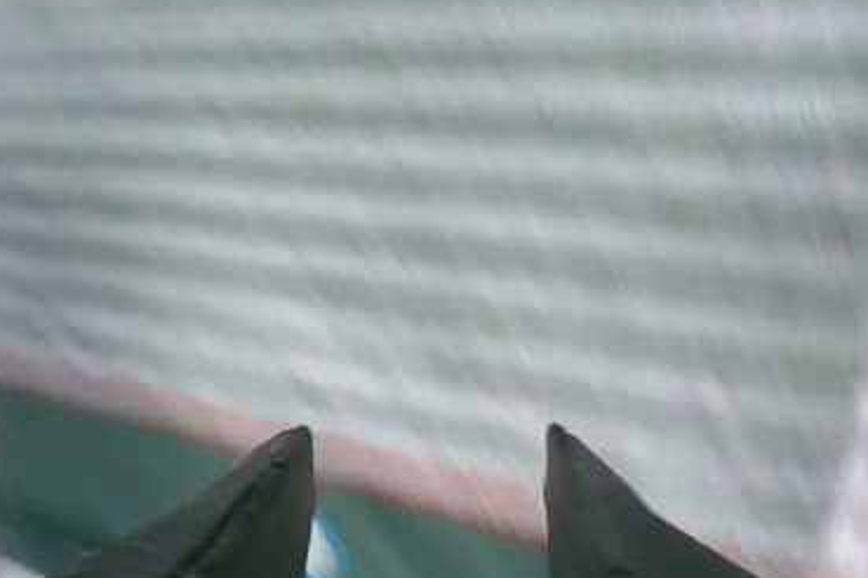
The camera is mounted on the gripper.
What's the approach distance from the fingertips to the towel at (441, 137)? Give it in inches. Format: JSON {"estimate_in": 4.5}
